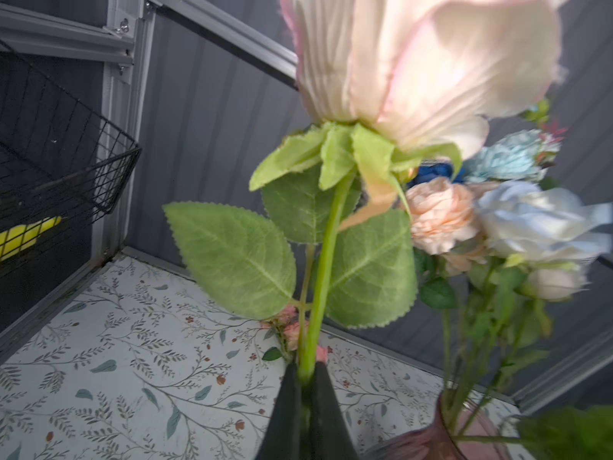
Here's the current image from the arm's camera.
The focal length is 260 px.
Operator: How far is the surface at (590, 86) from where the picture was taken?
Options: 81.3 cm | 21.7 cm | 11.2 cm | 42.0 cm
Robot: 42.0 cm
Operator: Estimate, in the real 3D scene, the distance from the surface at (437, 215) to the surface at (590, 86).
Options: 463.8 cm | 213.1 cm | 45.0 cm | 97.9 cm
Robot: 45.0 cm
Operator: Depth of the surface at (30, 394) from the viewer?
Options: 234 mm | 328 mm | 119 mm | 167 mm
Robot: 328 mm
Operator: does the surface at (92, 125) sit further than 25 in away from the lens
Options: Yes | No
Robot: No
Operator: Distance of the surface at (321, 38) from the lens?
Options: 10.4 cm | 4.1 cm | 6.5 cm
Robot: 6.5 cm
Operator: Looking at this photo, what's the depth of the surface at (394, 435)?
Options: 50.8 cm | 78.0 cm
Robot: 50.8 cm
